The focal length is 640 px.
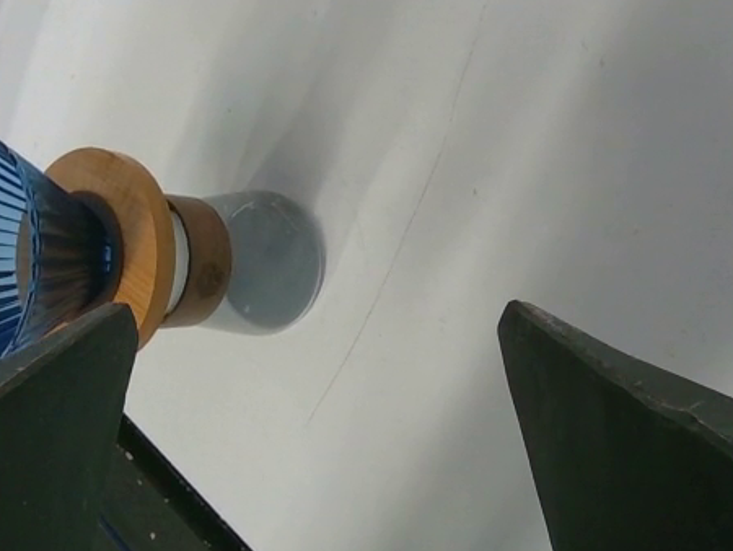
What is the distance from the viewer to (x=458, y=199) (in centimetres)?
34.3

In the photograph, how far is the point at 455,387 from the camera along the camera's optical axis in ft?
1.13

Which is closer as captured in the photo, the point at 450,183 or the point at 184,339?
the point at 450,183

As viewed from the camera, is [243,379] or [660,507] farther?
[243,379]

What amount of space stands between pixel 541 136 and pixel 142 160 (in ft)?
0.96

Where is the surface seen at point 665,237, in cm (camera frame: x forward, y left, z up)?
(29.5, -13.4, 1.7)

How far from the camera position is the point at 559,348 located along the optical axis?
0.12 m

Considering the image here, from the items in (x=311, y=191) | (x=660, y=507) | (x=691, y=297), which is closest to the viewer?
(x=660, y=507)

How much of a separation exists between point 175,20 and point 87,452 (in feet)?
1.33

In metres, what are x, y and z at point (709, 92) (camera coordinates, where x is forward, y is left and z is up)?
(0.286, -0.151, 0.081)

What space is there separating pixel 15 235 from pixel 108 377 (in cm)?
18.7

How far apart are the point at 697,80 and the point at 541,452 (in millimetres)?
231

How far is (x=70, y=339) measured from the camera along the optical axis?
0.11 m

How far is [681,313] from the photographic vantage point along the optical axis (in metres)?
0.29

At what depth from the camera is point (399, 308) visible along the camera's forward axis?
0.36 metres

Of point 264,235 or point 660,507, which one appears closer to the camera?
point 660,507

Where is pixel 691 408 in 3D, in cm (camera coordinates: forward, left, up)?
(8.7, -4.3, -1.7)

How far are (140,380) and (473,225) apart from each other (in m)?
0.27

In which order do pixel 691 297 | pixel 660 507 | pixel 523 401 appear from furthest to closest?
pixel 691 297
pixel 523 401
pixel 660 507

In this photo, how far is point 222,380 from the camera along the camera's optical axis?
1.386ft

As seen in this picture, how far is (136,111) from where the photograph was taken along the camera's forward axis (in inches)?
18.41

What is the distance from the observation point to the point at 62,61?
0.51m

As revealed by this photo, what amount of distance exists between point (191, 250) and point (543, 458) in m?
0.21
